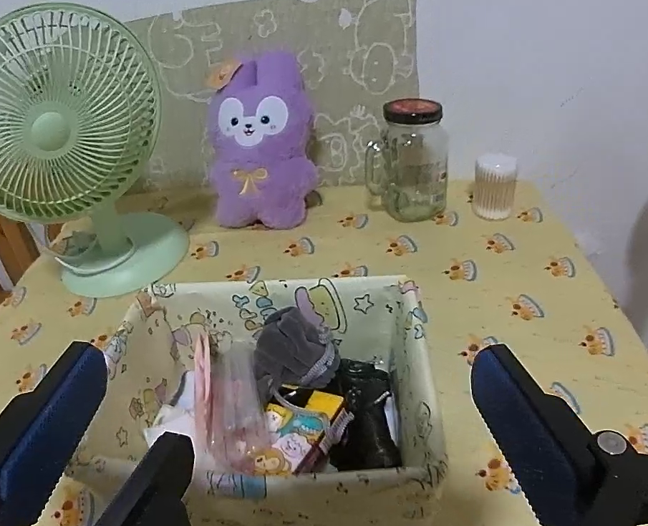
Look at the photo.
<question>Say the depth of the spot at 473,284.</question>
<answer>0.434 m</answer>
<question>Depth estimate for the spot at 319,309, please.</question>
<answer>0.309 m</answer>
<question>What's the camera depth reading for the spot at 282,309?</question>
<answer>0.294 m</answer>
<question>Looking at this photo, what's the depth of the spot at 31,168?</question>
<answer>0.321 m</answer>
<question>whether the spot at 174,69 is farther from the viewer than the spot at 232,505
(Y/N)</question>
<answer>Y</answer>
